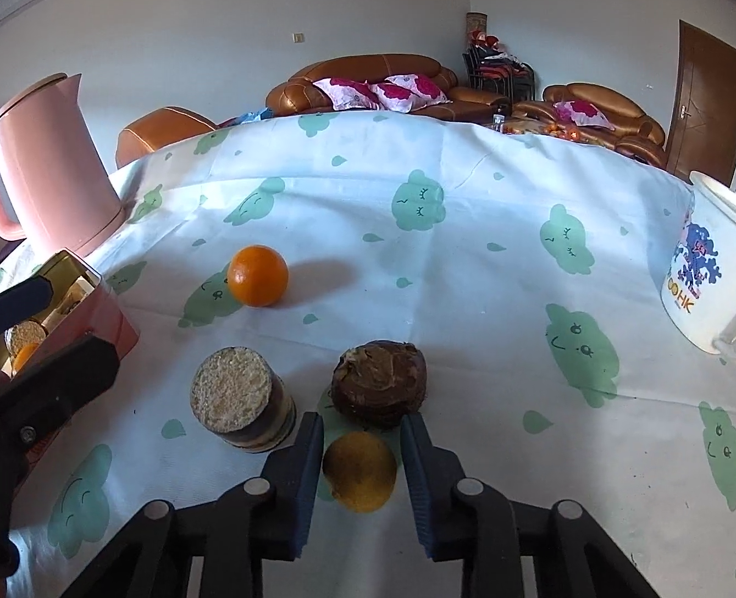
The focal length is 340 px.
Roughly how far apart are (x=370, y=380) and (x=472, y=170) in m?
0.209

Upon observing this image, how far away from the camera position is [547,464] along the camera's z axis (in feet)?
0.359

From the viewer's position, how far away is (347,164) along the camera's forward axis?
290 mm

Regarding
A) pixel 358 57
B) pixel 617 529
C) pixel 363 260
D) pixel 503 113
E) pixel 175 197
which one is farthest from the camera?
pixel 503 113

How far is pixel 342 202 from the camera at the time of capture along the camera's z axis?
10.69 inches

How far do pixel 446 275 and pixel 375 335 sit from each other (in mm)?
62

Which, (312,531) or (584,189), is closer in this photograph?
(312,531)

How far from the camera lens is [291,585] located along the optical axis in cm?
8.3

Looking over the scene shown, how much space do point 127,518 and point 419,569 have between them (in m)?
0.125

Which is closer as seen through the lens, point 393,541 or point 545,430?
point 393,541

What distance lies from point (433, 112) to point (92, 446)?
272.9 cm

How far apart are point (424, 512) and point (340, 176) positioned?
0.274 metres

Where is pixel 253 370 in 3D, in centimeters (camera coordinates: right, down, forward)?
(-4.2, 2.5, 11.6)

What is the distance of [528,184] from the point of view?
0.793ft

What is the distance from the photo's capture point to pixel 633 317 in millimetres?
166

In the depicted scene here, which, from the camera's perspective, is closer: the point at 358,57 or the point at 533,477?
the point at 533,477

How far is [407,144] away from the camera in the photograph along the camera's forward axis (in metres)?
0.275

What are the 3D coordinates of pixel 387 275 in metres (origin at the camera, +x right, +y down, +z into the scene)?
(0.011, -0.014, 0.201)

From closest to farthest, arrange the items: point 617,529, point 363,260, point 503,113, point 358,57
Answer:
1. point 617,529
2. point 363,260
3. point 358,57
4. point 503,113

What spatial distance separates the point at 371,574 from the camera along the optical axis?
3.40 inches

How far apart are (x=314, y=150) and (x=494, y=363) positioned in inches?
9.97

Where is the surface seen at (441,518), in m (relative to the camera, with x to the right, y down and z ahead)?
(0.018, 0.051, 0.066)

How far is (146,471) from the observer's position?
0.374ft
